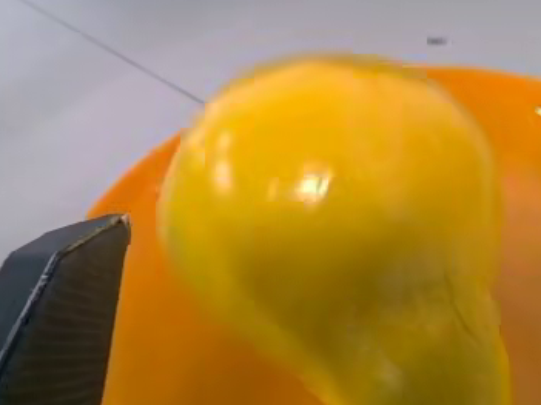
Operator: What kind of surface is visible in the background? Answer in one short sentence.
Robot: It is a smooth, pale grey or white surface with a thin dark line across it.
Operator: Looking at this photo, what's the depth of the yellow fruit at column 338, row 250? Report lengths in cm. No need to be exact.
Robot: The scene depth at the yellow fruit at column 338, row 250 is 11 cm.
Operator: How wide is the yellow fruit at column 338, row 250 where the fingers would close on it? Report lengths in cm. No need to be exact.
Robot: A grasp on the yellow fruit at column 338, row 250 requires a jaw opening of about 8 cm.
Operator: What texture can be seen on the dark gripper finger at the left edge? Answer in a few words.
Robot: Fine parallel ridges
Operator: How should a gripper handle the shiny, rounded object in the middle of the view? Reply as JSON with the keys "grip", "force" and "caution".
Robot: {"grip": "close the fingers on opposite sides of it", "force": "gentle", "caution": "its smooth, curved surface may slip, so check the hold before lifting"}
